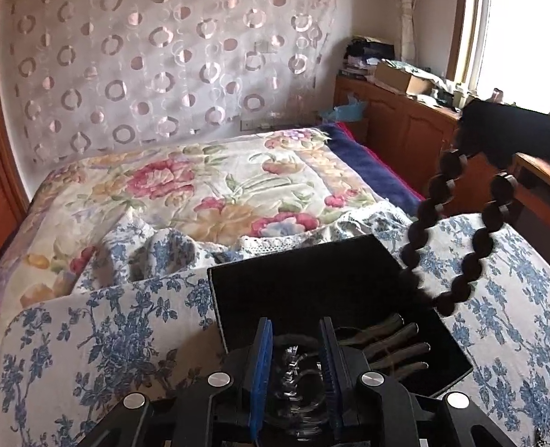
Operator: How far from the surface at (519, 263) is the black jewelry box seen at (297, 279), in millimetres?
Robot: 313 millimetres
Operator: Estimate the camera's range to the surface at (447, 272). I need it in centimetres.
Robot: 25 centimetres
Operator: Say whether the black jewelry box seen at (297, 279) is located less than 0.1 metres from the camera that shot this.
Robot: no
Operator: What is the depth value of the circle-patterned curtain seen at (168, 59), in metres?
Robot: 1.51 metres
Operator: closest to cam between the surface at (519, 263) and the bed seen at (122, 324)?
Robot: the bed seen at (122, 324)
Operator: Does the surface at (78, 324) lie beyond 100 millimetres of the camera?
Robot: yes
